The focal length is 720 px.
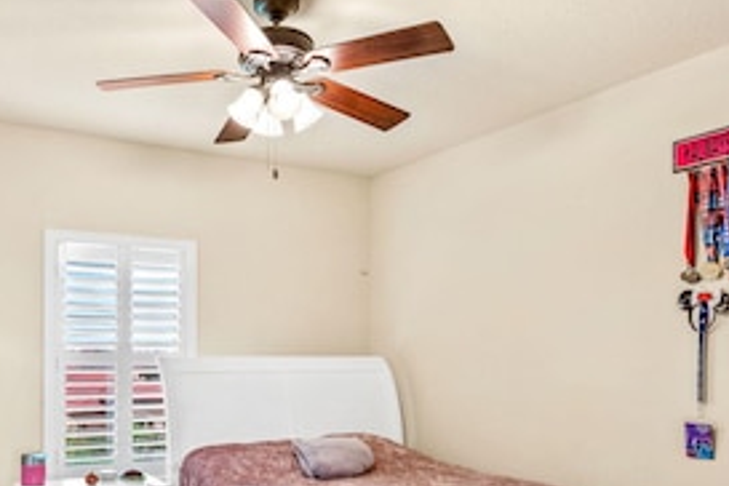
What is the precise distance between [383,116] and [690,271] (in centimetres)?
143

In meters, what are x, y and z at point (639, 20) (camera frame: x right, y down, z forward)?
(0.96, -0.77, 2.98)

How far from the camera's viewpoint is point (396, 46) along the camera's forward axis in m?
2.32

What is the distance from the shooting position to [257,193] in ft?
14.9

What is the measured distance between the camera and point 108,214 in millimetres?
3918

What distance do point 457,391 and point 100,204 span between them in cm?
229

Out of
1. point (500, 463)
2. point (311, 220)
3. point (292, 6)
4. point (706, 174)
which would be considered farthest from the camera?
point (311, 220)

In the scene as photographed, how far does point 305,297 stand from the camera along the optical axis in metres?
4.68

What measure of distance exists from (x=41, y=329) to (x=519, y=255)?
2.54 metres

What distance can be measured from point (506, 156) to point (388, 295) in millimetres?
1213

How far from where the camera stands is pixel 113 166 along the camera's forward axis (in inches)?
157

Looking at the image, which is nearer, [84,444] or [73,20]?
[73,20]

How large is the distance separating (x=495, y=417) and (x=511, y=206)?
1.12 metres

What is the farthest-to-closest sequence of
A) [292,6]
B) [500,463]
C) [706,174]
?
1. [500,463]
2. [706,174]
3. [292,6]

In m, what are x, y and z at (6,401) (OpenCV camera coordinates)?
(-1.87, 0.82, 3.46)

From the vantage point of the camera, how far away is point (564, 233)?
3.73m

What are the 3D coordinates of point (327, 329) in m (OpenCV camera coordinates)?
(-0.27, 0.59, 4.76)

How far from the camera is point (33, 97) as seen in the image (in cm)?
334

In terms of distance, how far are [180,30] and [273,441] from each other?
83.6 inches

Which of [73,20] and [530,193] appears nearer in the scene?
[73,20]

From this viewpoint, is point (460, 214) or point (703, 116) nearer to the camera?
point (703, 116)

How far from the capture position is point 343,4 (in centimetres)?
271

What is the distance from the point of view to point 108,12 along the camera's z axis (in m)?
2.61
